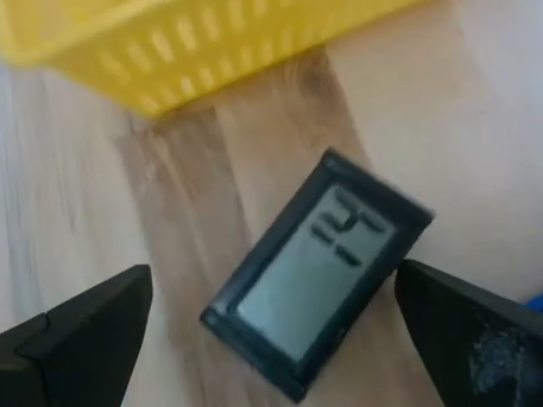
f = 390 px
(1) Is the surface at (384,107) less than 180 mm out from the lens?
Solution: yep
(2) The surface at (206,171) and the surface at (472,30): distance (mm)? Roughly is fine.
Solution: around 104 mm
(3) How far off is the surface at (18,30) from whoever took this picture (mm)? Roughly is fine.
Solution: around 87 mm
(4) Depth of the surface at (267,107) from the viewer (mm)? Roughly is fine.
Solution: around 138 mm
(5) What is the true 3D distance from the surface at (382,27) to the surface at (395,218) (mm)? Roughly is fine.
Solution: around 76 mm
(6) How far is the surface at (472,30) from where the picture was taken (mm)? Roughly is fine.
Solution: around 137 mm
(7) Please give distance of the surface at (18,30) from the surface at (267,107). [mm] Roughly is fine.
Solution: around 78 mm
